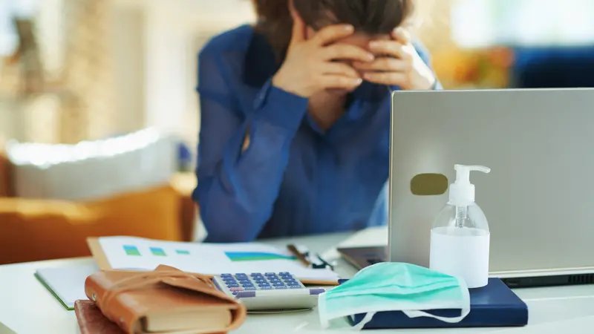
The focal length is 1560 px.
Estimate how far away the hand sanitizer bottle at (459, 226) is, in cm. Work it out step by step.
Endpoints: (472, 165), (468, 287)
Real size ≈ 14.6 cm
Size in pixels = √((472 − 468)² + (287 − 165)²) = 122 px
Distance = focal length × real size / size in pixels = 1560 × 14.6 / 122 = 186.7 cm
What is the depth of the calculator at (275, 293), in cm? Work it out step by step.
Endpoints: (224, 292), (325, 289)
Real size ≈ 11.9 cm
Size in pixels = √((325 − 224)² + (292 − 289)²) = 101 px
Distance = focal length × real size / size in pixels = 1560 × 11.9 / 101 = 183.8 cm
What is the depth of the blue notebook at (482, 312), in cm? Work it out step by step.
Endpoints: (347, 316), (527, 310)
Real size ≈ 20.8 cm
Size in pixels = √((527 − 347)² + (316 − 310)²) = 180 px
Distance = focal length × real size / size in pixels = 1560 × 20.8 / 180 = 180.3 cm
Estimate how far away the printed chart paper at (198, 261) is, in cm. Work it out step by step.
Endpoints: (93, 256), (330, 270)
Real size ≈ 31.0 cm
Size in pixels = √((330 − 93)² + (270 − 256)²) = 237 px
Distance = focal length × real size / size in pixels = 1560 × 31.0 / 237 = 204.1 cm
